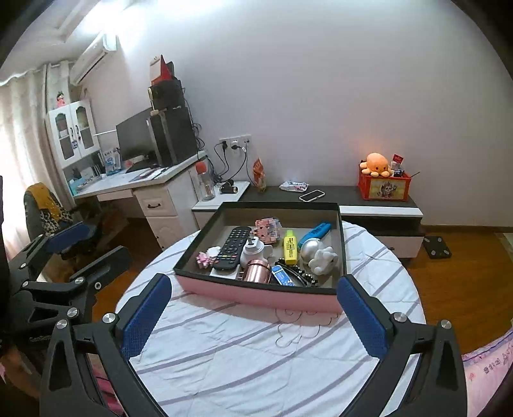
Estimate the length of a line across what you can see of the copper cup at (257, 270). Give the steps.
Real span ≈ 4.3 cm
Edges: (244, 269), (270, 272)
Span in the image = sqrt((270 - 244)^2 + (272 - 269)^2) = 26 px
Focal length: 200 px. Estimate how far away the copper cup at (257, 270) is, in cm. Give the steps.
Distance from the camera = focal length * real span / span in the image = 200 * 4.3 / 26 = 33.1 cm
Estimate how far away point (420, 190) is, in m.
1.092
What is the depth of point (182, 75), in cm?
111.5
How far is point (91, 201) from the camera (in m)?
1.686
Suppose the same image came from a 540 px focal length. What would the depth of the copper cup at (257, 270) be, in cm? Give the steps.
Distance from the camera = focal length * real span / span in the image = 540 * 4.3 / 26 = 89.3 cm
